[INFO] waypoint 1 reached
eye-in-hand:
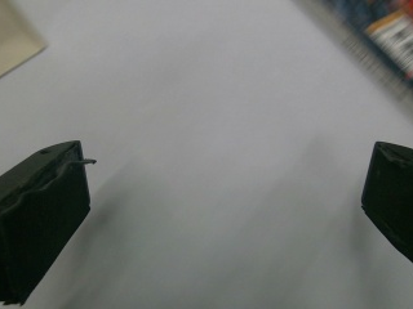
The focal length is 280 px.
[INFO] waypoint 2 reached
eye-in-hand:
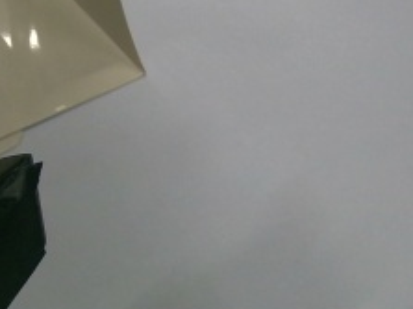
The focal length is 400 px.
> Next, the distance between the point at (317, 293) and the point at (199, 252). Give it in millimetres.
Straight line: 47 mm.
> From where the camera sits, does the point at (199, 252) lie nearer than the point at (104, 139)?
Yes
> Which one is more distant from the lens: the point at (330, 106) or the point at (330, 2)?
The point at (330, 2) lies farther out.
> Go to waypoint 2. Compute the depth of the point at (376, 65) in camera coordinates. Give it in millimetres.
The camera is 229 mm from the point at (376, 65).
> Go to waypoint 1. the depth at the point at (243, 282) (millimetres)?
Looks like 97 mm.
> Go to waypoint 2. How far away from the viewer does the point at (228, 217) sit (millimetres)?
163 mm from the camera.
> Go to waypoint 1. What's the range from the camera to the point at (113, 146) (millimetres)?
Approximately 114 mm.
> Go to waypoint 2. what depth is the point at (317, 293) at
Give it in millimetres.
That's 146 mm.
